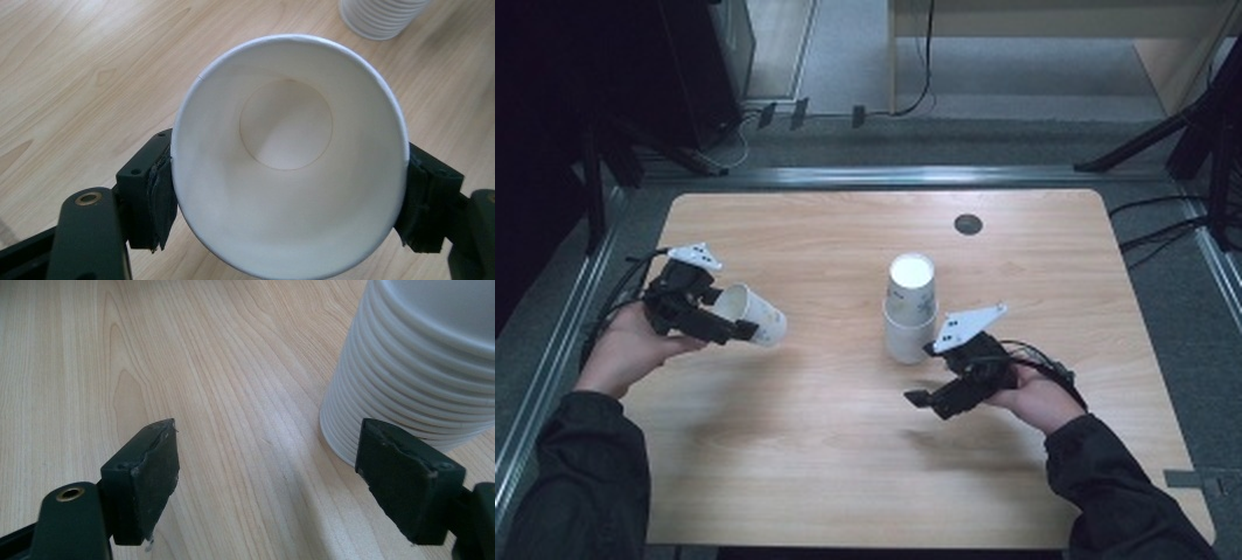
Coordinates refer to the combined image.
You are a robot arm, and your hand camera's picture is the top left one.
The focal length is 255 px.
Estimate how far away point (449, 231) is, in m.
0.07
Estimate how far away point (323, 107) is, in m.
0.12
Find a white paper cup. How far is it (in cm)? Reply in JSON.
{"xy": [288, 154], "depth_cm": 13.3}
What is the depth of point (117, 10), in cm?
23.4
